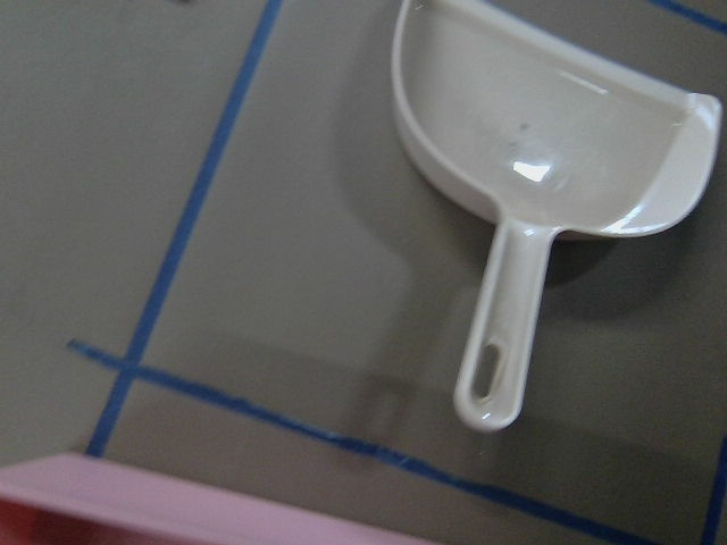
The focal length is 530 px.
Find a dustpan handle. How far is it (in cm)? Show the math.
Pixel: (508, 303)
Opposite edges: (472, 320), (532, 332)
Span in pixels = sqrt((532 - 472)^2 + (332 - 320)^2) = 61 px
Real span ≈ 3.6 cm
Distance from the camera = focal length * real span / span in pixels = 530 * 3.6 / 61 = 31.3 cm
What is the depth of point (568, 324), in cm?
36.2
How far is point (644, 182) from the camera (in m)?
0.38
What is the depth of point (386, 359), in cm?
34.5
